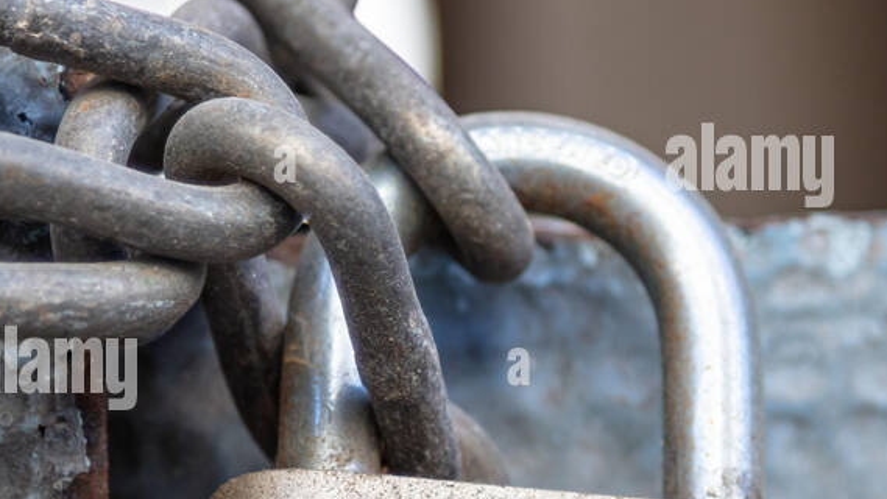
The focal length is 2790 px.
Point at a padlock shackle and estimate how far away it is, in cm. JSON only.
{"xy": [627, 226], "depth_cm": 28.1}
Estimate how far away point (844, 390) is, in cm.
30.9
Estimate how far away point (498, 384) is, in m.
0.303
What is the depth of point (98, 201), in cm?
23.3
